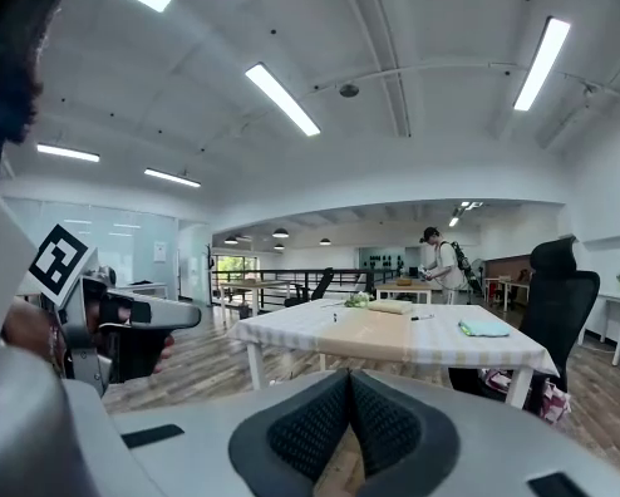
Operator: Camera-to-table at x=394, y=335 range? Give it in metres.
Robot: 0.61
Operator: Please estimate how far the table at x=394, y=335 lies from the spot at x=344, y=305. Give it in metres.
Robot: 0.65
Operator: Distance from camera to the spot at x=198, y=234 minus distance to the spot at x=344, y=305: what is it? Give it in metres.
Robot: 4.65
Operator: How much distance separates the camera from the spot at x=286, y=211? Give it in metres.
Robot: 4.45
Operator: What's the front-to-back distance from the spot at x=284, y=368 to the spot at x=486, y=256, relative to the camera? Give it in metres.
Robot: 2.48
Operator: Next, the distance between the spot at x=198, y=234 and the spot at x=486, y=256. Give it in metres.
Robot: 9.10
